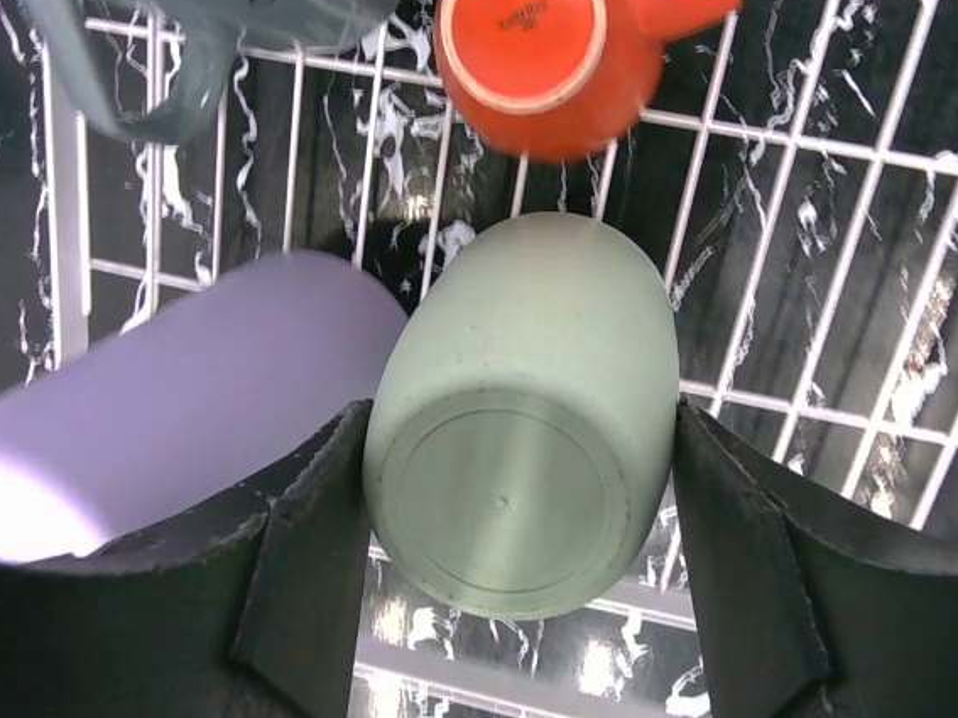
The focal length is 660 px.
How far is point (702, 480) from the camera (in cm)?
11.8
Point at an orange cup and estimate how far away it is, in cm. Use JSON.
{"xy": [555, 29], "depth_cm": 14.8}
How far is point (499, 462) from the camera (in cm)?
11.2
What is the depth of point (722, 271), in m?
0.257
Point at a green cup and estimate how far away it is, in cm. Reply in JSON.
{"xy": [521, 440], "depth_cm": 11.0}
